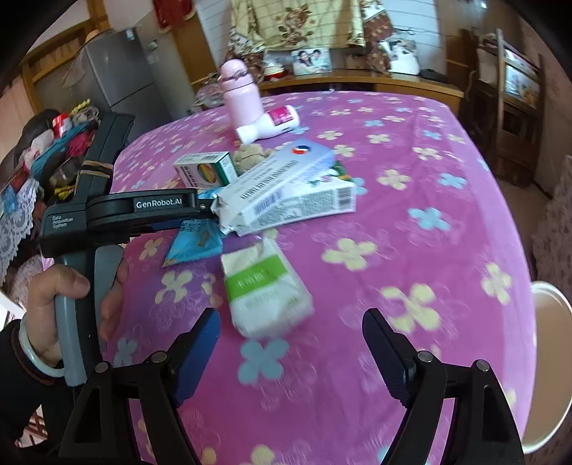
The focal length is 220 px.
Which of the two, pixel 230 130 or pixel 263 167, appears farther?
pixel 230 130

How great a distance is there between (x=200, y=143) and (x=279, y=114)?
0.763 ft

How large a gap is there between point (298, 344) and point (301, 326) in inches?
0.57

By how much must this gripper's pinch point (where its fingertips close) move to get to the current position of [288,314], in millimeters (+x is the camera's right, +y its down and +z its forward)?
(-1, 4, 16)

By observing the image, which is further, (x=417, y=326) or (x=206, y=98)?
(x=206, y=98)

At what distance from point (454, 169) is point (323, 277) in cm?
24.8

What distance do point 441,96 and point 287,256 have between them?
1364mm

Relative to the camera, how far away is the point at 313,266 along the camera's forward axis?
0.184 m

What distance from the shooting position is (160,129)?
2.680 feet

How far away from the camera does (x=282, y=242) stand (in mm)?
206

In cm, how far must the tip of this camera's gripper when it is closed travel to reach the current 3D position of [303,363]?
4.0

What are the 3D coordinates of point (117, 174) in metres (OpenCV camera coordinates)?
(-0.603, -0.284, 0.568)

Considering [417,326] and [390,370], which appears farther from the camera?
[417,326]

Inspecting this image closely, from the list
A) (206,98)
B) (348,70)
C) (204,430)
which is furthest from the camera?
(206,98)

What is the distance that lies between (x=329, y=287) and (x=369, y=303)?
0.112ft

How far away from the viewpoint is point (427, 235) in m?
0.176

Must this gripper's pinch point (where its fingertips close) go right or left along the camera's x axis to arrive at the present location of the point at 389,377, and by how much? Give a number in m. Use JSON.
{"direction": "right", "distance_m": 0.041}

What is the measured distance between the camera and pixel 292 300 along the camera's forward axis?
0.150m

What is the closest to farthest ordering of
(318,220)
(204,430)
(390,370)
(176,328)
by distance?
1. (390,370)
2. (204,430)
3. (176,328)
4. (318,220)

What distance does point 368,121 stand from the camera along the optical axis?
1.139ft

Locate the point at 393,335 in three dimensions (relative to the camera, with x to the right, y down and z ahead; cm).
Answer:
(4.7, 3.6, 8.5)

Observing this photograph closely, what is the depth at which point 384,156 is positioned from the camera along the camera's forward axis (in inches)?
10.35

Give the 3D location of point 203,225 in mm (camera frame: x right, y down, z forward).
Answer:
(-86, -30, 213)

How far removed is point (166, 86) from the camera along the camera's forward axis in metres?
1.484

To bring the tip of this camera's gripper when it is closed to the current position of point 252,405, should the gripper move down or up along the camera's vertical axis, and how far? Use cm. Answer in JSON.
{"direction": "down", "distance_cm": 6.7}

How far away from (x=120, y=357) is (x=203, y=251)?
0.150 meters

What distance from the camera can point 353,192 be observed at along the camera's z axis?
0.623 ft
